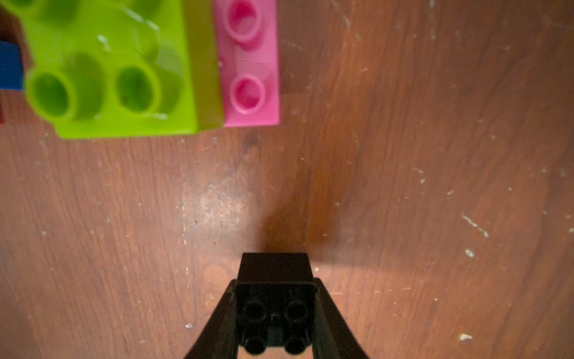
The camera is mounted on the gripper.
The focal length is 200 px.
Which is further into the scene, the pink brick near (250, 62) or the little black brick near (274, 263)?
The little black brick, by depth.

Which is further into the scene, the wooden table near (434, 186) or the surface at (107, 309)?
The surface at (107, 309), by depth.

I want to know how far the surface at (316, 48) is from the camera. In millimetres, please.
About 88 millimetres.

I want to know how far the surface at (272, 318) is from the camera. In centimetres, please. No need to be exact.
Around 8 centimetres.

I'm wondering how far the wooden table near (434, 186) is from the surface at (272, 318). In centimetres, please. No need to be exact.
Somewhere around 10 centimetres.

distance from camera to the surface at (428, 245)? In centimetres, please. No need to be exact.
11 centimetres.

